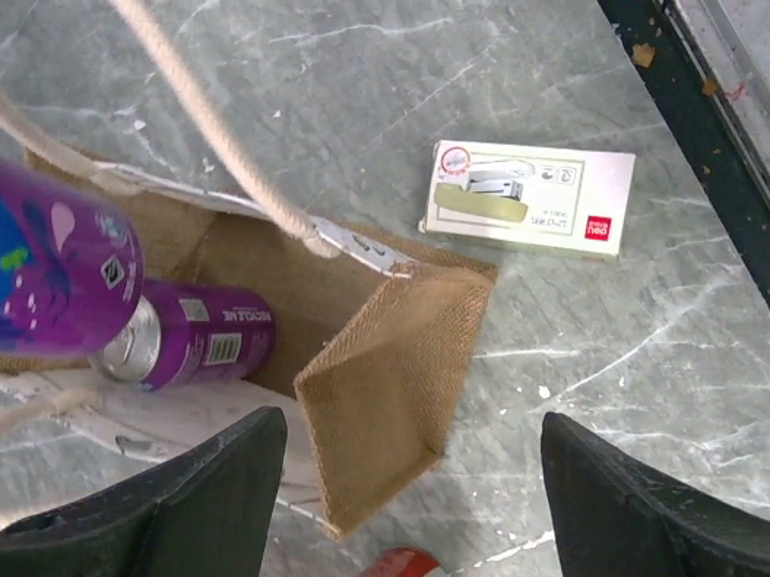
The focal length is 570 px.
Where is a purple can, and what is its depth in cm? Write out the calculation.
Position in the image: (171, 339)
Edges: (179, 385), (189, 284)
Size in the image = sqrt((189 - 179)^2 + (385 - 284)^2) = 101 px
Actual size: about 5.9 cm
Depth = focal length * actual size / size in the image = 570 * 5.9 / 101 = 33.3 cm
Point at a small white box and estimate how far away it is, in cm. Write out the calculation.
Position in the image: (528, 197)
Edges: (431, 180), (627, 206)
Size in the image = sqrt((627 - 431)^2 + (206 - 180)^2) = 198 px
Actual size: about 11.0 cm
Depth = focal length * actual size / size in the image = 570 * 11.0 / 198 = 31.7 cm
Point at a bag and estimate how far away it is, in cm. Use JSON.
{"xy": [389, 351], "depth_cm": 30.0}
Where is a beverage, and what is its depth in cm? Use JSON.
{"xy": [32, 272], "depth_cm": 17.1}
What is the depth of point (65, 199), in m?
0.185
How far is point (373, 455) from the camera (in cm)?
28.2
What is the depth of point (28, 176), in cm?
17.7
